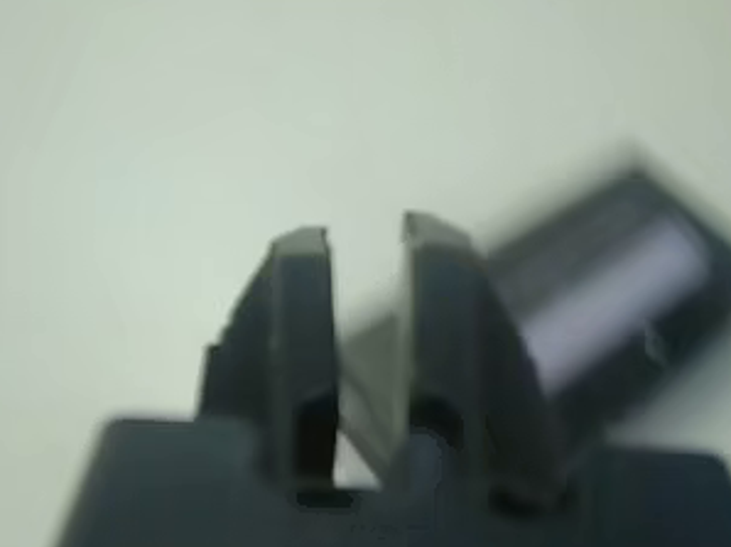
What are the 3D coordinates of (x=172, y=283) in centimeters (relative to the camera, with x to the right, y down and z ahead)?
(-5.2, 0.3, 19.7)

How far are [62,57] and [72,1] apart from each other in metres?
0.029

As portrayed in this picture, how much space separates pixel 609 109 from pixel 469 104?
0.050 metres

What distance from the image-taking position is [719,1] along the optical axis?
11.78 inches

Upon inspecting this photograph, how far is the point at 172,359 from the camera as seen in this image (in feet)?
0.607

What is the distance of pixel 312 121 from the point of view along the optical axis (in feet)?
0.782

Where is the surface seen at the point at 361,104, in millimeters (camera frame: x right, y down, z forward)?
(-1, -57, 245)

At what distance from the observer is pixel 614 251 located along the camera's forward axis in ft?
0.611

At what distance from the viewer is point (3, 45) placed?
0.786ft

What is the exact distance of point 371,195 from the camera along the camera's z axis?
22.4 centimetres

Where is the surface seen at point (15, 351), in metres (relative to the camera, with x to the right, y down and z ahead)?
(-0.088, 0.020, 0.183)

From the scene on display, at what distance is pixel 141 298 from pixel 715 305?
148 millimetres

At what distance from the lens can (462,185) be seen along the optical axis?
230 millimetres

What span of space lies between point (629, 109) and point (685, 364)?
0.119m

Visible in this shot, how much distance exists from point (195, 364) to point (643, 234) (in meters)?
0.122

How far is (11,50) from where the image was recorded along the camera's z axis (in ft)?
0.785

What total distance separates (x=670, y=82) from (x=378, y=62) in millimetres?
107

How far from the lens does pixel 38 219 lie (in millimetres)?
205
